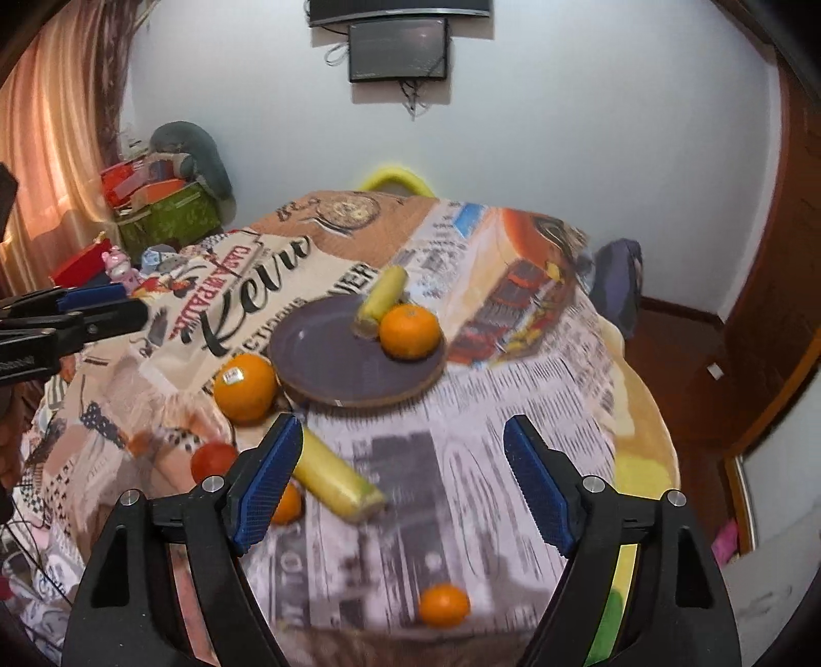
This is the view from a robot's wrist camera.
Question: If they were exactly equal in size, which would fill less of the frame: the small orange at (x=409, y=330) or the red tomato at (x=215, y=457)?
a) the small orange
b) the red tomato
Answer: a)

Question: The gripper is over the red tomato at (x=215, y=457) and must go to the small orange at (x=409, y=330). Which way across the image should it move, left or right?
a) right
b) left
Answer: a)

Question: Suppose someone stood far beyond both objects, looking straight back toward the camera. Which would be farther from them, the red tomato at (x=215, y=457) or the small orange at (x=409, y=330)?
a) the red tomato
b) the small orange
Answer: a)

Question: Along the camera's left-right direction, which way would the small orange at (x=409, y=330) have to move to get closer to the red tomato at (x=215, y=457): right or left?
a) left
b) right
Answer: a)

